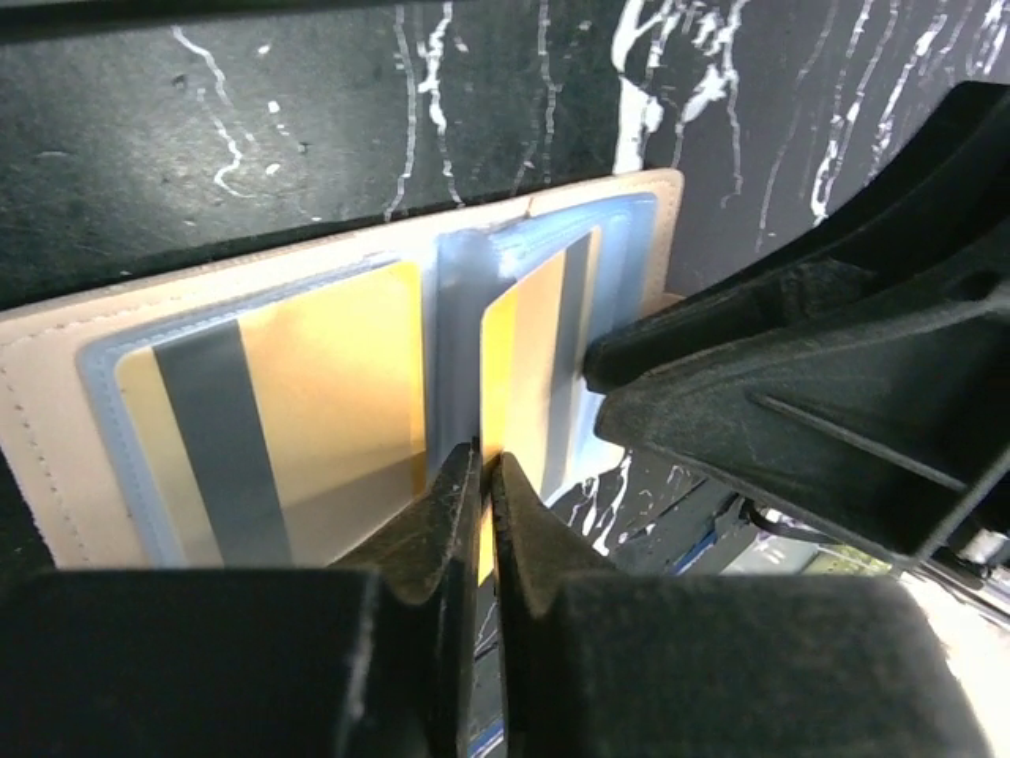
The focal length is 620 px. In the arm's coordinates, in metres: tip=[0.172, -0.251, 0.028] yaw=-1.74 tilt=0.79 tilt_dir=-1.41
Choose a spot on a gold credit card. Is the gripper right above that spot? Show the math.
Gold credit card: pixel (284, 419)
Spot straight below the gripper: (461, 443)
Error right in the image ~ -0.041 m
Error up in the image ~ 0.030 m
Image right, in the arm's axes = (cos(yaw), sin(yaw)) = (cos(-1.74), sin(-1.74)) = (-0.168, -0.986)
Image up, in the arm's axes = (-sin(yaw), cos(yaw)) = (0.986, -0.168)
Move = error right * image right + error up * image up = -0.041 * (-0.168, -0.986) + 0.030 * (0.986, -0.168) = (0.036, 0.035) m
Target = tip + move = (0.172, -0.251) + (0.036, 0.035) = (0.208, -0.216) m
Length of the move = sqrt(0.036**2 + 0.035**2) = 0.050 m
Lined up (within 0.02 m)? 0.050 >= 0.02, so no
